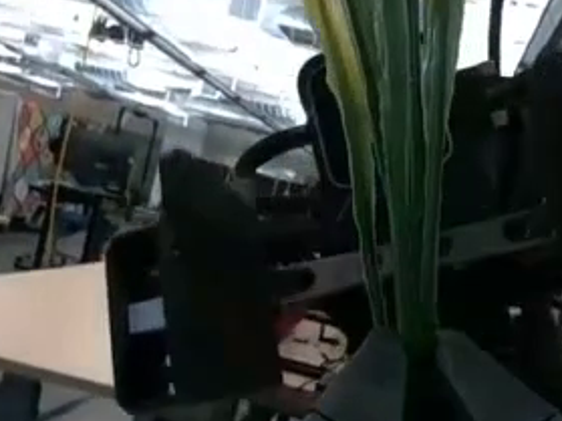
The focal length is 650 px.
The spot at (355, 246) appears at a camera distance of 7.4 inches.
Subtracting the depth of the spot at (488, 405) from that of the spot at (383, 337) gives 1.0 inches.
The scene depth at the spot at (97, 31) is 212.7 inches.
The camera's distance to the spot at (417, 260) comes out to 4.1 inches.
As the crow flies, the spot at (417, 260) to the spot at (387, 403) is 1.4 inches.
The vector from the spot at (97, 31) to the spot at (355, 246) has a length of 220.1 inches.
As far as I can tell, the spot at (387, 403) is 2.9 inches from the camera.
